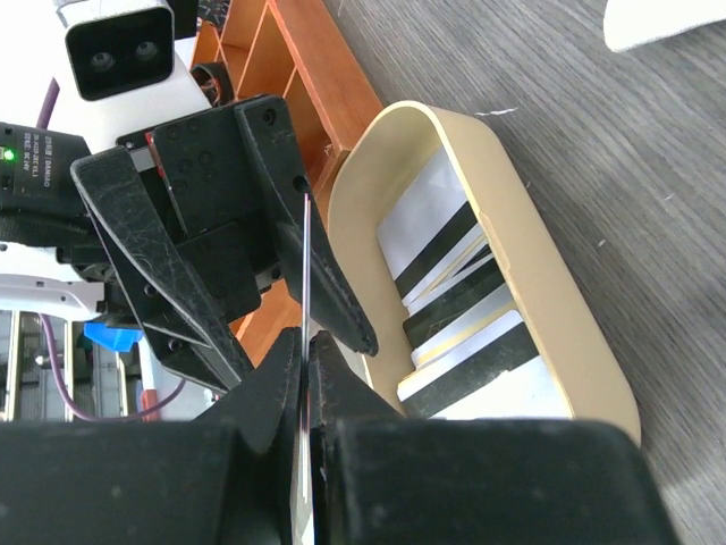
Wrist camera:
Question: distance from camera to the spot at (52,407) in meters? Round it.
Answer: 3.42 m.

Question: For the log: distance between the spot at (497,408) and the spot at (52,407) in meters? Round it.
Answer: 4.11 m.

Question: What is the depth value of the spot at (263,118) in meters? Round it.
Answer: 0.21 m.

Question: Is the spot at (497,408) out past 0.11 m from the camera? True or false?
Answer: True.

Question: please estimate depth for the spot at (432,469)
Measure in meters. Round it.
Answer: 0.03 m.

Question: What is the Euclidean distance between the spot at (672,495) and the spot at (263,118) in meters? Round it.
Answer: 0.21 m.

